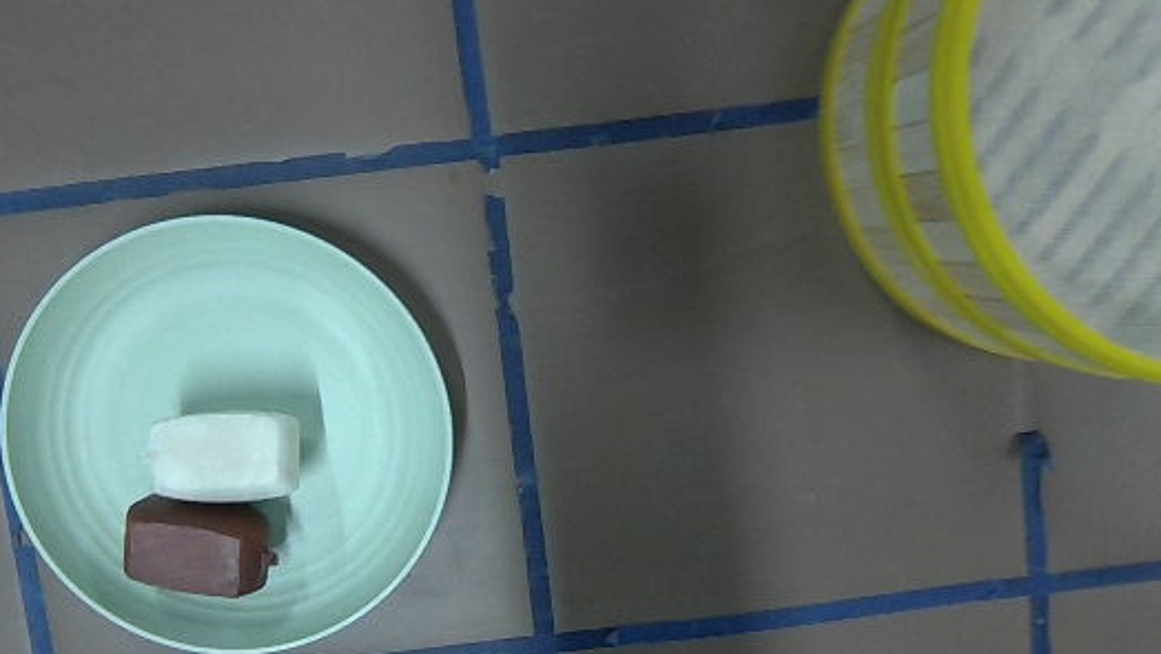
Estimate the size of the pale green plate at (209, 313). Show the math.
Real size ≈ 19.8 cm
Opposite edges: (3, 434), (450, 434)
Apparent size = 450 − 3 = 447 px
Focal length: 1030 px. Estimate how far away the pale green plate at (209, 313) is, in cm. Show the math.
Distance from the camera = focal length × real size ÷ apparent size = 1030 × 19.8 ÷ 447 = 45.6 cm
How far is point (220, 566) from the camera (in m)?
0.44
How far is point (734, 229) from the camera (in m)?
0.47
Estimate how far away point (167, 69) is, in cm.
46.0
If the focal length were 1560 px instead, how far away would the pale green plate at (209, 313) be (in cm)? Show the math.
Distance from the camera = focal length × real size ÷ apparent size = 1560 × 19.8 ÷ 447 = 69.1 cm
